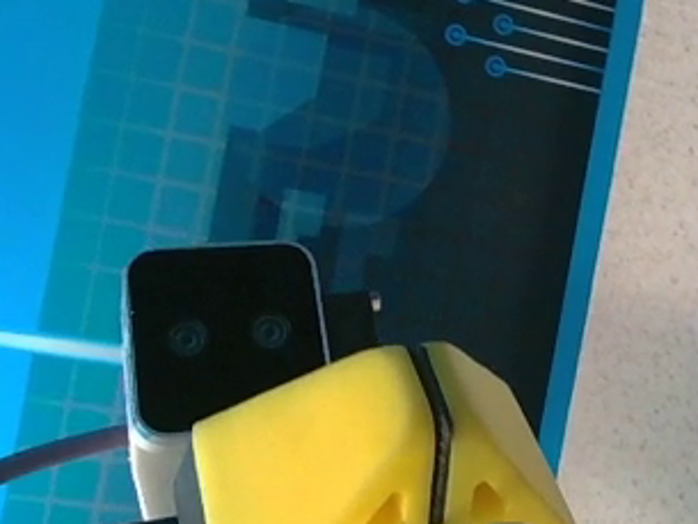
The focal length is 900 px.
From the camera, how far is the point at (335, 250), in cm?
74.0cm
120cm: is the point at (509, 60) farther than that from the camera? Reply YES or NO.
NO
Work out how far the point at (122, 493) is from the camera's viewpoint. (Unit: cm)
72.5cm
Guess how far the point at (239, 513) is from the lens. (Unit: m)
0.118m
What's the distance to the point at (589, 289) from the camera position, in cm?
72.3cm
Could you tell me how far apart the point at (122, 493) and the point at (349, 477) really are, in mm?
658mm
